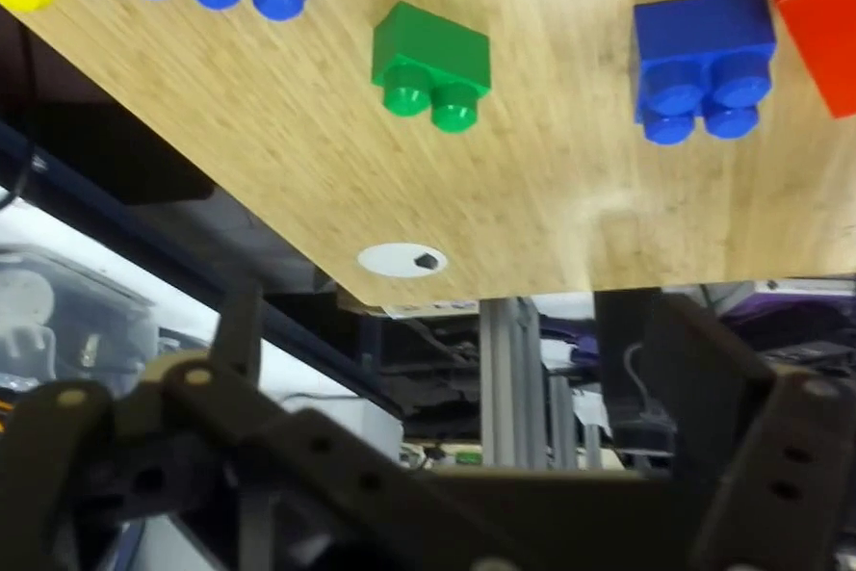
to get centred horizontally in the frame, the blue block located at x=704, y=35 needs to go left.
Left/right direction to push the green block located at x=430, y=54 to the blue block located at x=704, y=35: right.
